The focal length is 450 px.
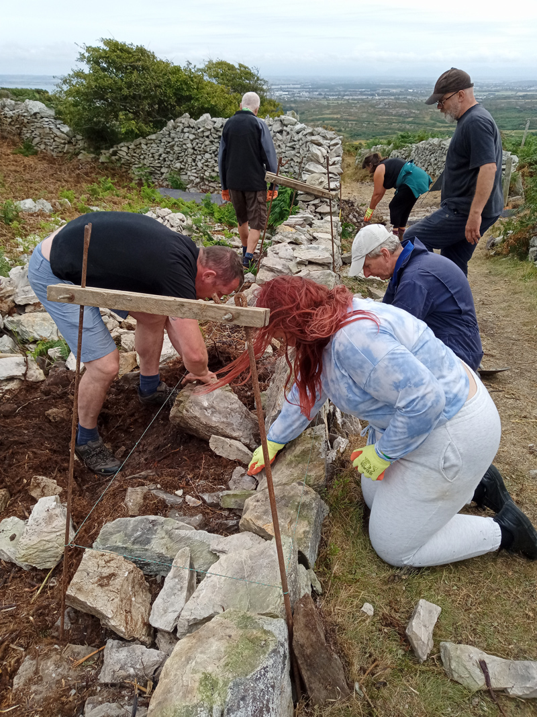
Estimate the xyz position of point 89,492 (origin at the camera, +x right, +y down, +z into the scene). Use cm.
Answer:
(-120, 90, 305)

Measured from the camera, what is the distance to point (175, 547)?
2.41 meters

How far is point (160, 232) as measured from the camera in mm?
2939

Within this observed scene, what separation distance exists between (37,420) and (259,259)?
3471 mm

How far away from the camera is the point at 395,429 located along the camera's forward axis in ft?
6.91

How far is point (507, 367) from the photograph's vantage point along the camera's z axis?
508 centimetres

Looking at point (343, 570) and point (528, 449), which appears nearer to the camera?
point (343, 570)

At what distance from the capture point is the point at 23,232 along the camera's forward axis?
7816 millimetres

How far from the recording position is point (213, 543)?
2.43 m

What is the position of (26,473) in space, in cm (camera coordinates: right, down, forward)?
(-164, 78, 306)

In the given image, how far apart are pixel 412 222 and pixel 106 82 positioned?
384 inches

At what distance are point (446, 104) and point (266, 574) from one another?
4013 millimetres

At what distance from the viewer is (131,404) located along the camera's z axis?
12.4 feet

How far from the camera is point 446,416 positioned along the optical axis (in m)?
2.21

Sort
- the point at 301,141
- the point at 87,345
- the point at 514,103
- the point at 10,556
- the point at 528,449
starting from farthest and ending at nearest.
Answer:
the point at 514,103 → the point at 301,141 → the point at 528,449 → the point at 87,345 → the point at 10,556

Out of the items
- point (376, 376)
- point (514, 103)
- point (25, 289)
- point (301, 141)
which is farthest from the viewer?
point (514, 103)

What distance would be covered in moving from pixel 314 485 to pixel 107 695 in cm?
148

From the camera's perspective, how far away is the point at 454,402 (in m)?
2.22

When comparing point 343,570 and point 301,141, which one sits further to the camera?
point 301,141

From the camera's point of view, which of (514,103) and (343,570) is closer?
(343,570)

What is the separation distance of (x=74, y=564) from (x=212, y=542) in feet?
2.53

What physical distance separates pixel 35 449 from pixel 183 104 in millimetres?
14104

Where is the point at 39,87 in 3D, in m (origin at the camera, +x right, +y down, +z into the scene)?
(-12.51, -14.80, 24.73)
